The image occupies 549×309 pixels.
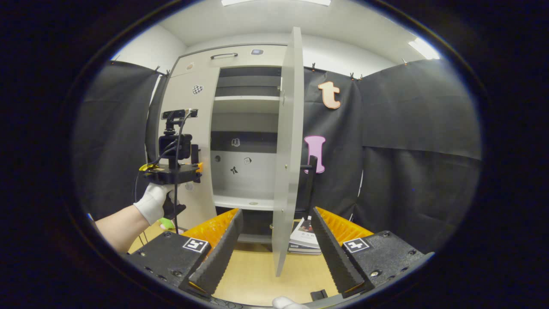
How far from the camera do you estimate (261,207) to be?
51.4 centimetres

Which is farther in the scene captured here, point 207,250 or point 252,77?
point 252,77

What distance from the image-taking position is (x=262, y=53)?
37.8 cm

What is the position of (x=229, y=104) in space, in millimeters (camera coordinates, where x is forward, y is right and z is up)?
(482, -180, 235)

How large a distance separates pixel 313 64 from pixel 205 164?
117.6 cm

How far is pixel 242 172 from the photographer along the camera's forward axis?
2.530 feet

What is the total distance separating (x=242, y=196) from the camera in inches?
24.92

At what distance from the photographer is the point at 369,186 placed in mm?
921

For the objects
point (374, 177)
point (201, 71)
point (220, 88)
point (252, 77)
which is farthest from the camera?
point (374, 177)

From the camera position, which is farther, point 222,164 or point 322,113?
point 322,113

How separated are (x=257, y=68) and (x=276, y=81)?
0.162 meters

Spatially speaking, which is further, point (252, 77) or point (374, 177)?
point (374, 177)

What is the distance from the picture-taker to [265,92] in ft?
2.184

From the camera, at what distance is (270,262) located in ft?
1.600

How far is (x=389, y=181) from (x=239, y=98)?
1.096 metres

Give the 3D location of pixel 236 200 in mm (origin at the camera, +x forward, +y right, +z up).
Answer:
(564, -168, -214)

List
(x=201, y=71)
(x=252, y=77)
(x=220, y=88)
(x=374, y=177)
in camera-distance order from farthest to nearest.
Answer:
(x=374, y=177), (x=220, y=88), (x=252, y=77), (x=201, y=71)

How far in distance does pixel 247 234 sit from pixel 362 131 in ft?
3.899

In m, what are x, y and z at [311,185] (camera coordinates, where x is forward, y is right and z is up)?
(0.227, 0.063, -0.054)

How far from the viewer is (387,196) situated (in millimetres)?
730

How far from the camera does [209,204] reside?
0.461 m

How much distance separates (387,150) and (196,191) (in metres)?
1.178

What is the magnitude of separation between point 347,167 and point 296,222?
64.4 centimetres
